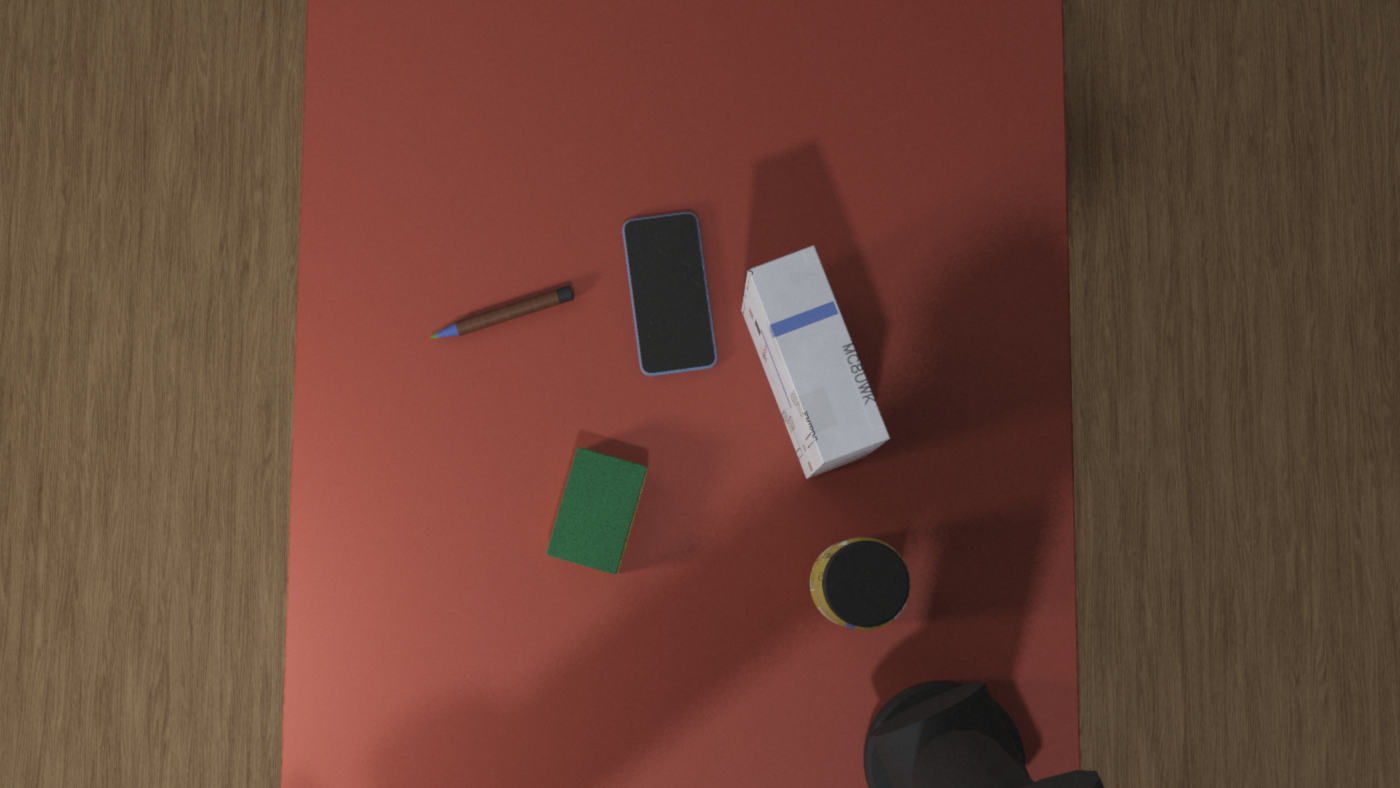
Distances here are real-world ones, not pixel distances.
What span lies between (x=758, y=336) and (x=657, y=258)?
0.135m

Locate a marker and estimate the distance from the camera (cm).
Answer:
(507, 312), 146.3 cm

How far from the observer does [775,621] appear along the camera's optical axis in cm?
144.5

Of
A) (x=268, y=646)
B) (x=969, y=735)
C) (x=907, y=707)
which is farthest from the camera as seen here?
(x=268, y=646)

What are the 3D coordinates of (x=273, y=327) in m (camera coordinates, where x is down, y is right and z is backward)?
(-0.092, -0.593, -2.237)

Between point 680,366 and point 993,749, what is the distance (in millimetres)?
463

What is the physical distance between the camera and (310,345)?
1.473 m

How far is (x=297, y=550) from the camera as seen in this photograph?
57.15 inches

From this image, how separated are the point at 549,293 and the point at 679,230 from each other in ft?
0.435

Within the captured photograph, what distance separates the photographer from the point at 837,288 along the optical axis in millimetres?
1480

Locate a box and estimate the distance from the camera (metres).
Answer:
(811, 363), 1.274 metres

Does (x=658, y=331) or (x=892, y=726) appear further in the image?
(x=658, y=331)

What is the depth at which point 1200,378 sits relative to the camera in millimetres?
2230

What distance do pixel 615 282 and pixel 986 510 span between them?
39.7 cm

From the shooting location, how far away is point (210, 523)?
2205 millimetres

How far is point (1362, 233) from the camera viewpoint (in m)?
2.253

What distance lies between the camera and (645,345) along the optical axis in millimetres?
1465

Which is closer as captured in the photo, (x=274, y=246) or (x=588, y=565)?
(x=588, y=565)

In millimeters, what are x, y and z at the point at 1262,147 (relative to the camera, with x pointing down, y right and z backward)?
(-347, 793, -2267)
